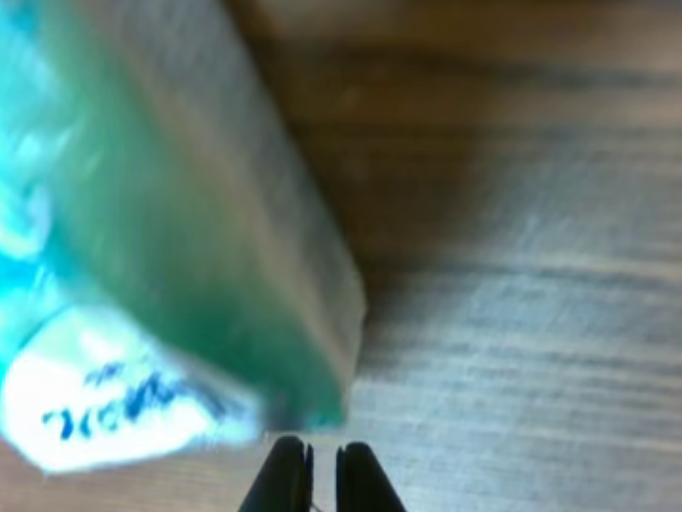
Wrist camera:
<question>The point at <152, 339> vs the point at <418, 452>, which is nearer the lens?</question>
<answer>point at <152, 339></answer>
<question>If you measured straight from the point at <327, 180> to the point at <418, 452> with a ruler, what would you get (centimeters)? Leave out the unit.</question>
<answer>5.7</answer>
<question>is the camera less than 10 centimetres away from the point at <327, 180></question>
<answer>yes</answer>
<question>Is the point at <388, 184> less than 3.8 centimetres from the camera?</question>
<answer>no</answer>
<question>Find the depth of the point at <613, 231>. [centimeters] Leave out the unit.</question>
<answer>7.8</answer>
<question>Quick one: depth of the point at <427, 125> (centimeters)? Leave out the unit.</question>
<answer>7.4</answer>
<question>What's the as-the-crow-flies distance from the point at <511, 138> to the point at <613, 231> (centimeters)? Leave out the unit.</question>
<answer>1.9</answer>
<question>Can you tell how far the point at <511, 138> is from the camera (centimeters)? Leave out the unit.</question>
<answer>7.3</answer>
